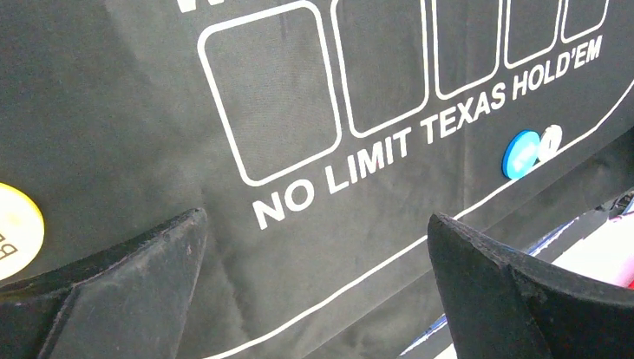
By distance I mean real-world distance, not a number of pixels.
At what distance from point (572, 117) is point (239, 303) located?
390 millimetres

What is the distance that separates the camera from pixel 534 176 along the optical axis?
40.4 cm

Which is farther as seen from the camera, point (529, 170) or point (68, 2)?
point (529, 170)

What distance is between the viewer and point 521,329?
81 mm

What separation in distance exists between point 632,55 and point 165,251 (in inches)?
20.92

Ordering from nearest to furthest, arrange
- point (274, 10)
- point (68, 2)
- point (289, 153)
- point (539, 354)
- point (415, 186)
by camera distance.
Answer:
point (539, 354) < point (68, 2) < point (274, 10) < point (289, 153) < point (415, 186)

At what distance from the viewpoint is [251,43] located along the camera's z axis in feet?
0.639

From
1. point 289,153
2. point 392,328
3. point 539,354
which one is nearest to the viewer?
point 539,354

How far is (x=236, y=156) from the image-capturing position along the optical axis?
0.706 feet

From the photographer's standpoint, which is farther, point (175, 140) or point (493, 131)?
point (493, 131)

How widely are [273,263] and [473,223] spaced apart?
21.8 centimetres

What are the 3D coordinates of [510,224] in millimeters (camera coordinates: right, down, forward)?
(217, 50, 417)

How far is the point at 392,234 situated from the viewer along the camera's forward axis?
31.5 cm

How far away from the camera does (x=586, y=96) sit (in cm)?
39.7

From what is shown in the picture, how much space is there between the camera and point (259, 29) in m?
0.194

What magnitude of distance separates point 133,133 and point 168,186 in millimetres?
34

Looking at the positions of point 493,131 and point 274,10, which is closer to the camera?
point 274,10

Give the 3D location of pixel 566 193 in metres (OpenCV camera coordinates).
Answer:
(0.314, 0.018, 0.463)

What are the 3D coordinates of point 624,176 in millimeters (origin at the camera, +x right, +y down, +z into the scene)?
(423, -4, 506)

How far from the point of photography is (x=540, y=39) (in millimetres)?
318

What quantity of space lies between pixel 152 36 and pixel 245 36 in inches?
1.78

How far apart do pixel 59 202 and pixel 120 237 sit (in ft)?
0.113

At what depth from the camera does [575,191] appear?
1.549 ft
